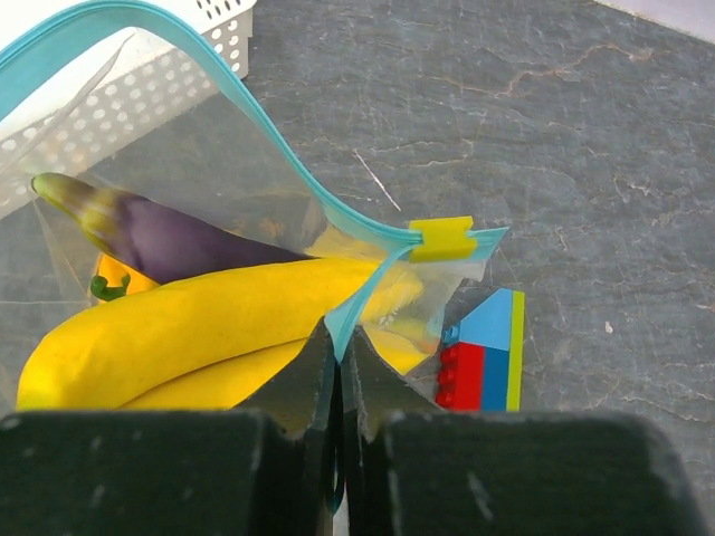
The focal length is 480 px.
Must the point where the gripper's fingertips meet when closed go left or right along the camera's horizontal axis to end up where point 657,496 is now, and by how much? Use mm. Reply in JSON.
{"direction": "right", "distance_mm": 25}

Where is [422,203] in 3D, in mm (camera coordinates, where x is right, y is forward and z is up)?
(56, 418, 55)

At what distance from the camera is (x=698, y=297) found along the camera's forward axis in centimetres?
43.1

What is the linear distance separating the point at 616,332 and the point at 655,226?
0.118 meters

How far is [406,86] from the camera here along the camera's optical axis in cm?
45.8

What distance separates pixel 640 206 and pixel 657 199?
0.021 metres

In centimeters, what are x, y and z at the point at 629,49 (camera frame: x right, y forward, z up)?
(29.2, 52.4, 23.5)

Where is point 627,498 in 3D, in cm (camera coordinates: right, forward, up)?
(1.7, 3.1, -1.5)

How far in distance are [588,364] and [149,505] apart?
0.418 m

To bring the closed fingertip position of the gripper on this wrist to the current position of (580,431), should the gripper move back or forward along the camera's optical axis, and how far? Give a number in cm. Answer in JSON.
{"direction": "back", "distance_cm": 11.6}

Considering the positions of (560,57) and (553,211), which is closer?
(553,211)

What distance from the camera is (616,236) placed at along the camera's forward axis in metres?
0.439

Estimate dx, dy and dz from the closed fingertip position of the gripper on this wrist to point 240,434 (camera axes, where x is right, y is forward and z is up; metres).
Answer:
(-0.002, -0.116, 0.006)

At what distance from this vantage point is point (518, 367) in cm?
34.9

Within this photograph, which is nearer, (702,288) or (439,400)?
(439,400)

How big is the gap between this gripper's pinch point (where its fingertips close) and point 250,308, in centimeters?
4.8

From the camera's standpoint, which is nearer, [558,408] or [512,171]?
[558,408]

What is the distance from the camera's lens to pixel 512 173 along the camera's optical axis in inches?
17.47

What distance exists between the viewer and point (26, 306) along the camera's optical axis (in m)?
0.324

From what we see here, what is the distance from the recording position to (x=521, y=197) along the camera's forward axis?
17.18 inches

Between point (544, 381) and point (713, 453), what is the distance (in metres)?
0.145

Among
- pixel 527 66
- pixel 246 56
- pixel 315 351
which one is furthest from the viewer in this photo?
pixel 527 66

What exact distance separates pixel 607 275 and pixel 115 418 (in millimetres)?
455

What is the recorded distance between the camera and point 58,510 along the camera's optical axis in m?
0.029

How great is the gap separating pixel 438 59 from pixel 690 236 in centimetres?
29.0

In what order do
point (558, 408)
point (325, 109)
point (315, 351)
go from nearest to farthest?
point (315, 351) < point (558, 408) < point (325, 109)

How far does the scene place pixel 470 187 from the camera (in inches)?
16.99
